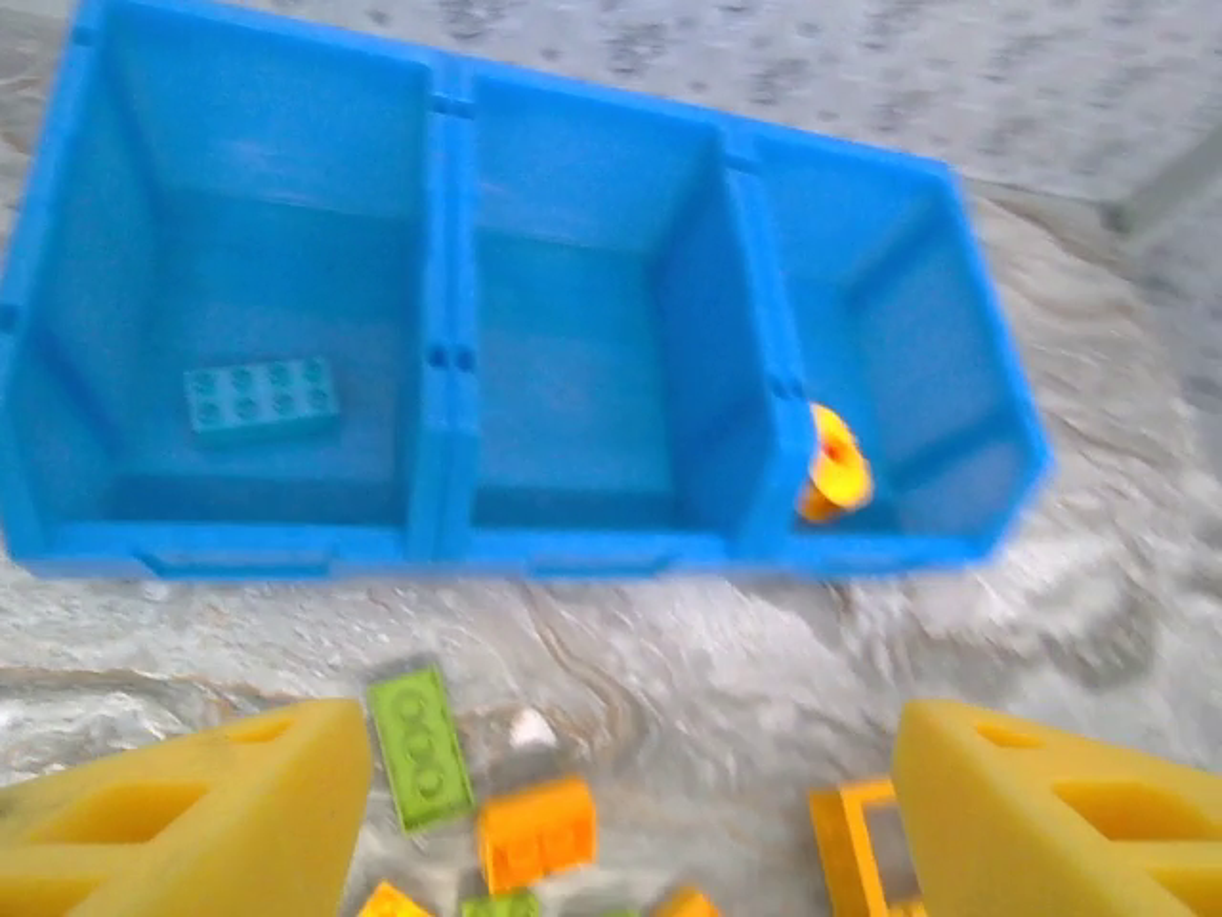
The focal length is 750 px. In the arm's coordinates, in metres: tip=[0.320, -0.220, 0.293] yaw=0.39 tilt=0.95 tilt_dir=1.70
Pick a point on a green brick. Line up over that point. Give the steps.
Green brick: at (422, 742)
Spot straight below the gripper: (421, 804)
Gap right in the image ≈ -0.002 m
Gap up in the image ≈ 0.025 m
Image right, in the arm's axes = (cos(yaw), sin(yaw)) = (cos(0.39), sin(0.39)) = (0.925, 0.380)
Image up, in the arm's axes = (-sin(yaw), cos(yaw)) = (-0.380, 0.925)
Move = gap right × image right + gap up × image up = -0.002 × (0.925, 0.380) + 0.025 × (-0.380, 0.925) = (-0.011, 0.022) m
New position = tip + move = (0.320, -0.220) + (-0.011, 0.022) = (0.309, -0.198) m
Length of the move = √((-0.011)² + 0.022²) = 0.025 m
Lined up already (within 0.02 m)? 0.025 ≥ 0.02, so no
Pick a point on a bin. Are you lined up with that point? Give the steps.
Bin: at (442, 344)
Spot straight below the gripper: (421, 804)
Gap right in the image ≈ -0.020 m, ignoring height (the point only appears right of the landing spot because of the viewpoint)
Gap up in the image ≈ 0.161 m
Image right, in the arm's axes = (cos(yaw), sin(yaw)) = (cos(0.39), sin(0.39)) = (0.925, 0.380)
Image up, in the arm's axes = (-sin(yaw), cos(yaw)) = (-0.380, 0.925)
Move = gap right × image right + gap up × image up = -0.020 × (0.925, 0.380) + 0.161 × (-0.380, 0.925) = (-0.080, 0.141) m
New position = tip + move = (0.320, -0.220) + (-0.080, 0.141) = (0.240, -0.079) m
Length of the move = √((-0.080)² + 0.141²) = 0.162 m
Lined up (within 0.02 m)? 0.162 ≥ 0.02, so no
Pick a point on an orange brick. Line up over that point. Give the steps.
Orange brick: at (537, 831)
Spot straight below the gripper: (421, 804)
Gap right in the image ≈ 0.047 m
Gap up in the image ≈ -0.010 m
Image right, in the arm's axes = (cos(yaw), sin(yaw)) = (cos(0.39), sin(0.39)) = (0.925, 0.380)
Image up, in the arm's axes = (-sin(yaw), cos(yaw)) = (-0.380, 0.925)
Move = gap right × image right + gap up × image up = 0.047 × (0.925, 0.380) + (-0.010) × (-0.380, 0.925) = (0.047, 0.009) m
New position = tip + move = (0.320, -0.220) + (0.047, 0.009) = (0.367, -0.211) m
Length of the move = √(0.047² + 0.009²) = 0.048 m
Lined up already (within 0.02 m)? 0.048 ≥ 0.02, so no
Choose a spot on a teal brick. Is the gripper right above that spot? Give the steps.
Teal brick: at (260, 400)
Spot straight below the gripper: (421, 804)
Gap right in the image ≈ -0.096 m
Gap up in the image ≈ 0.171 m
Image right, in the arm's axes = (cos(yaw), sin(yaw)) = (cos(0.39), sin(0.39)) = (0.925, 0.380)
Image up, in the arm's axes = (-sin(yaw), cos(yaw)) = (-0.380, 0.925)
Move = gap right × image right + gap up × image up = -0.096 × (0.925, 0.380) + 0.171 × (-0.380, 0.925) = (-0.154, 0.122) m
New position = tip + move = (0.320, -0.220) + (-0.154, 0.122) = (0.166, -0.098) m
Length of the move = √((-0.154)² + 0.122²) = 0.196 m
Lined up (within 0.02 m)? 0.196 ≥ 0.02, so no
